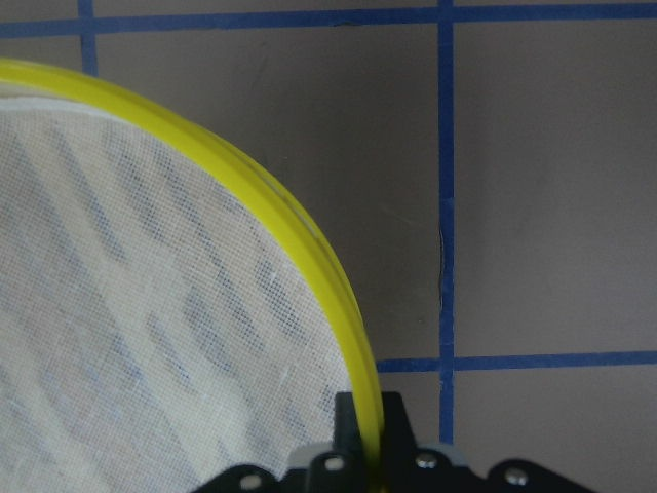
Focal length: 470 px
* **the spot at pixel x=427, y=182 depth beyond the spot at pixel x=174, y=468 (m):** 0.16
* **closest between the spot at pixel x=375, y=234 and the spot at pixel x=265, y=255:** spot at pixel x=265, y=255
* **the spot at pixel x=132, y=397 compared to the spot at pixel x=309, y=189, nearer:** spot at pixel x=132, y=397
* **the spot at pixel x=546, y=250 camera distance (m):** 0.33
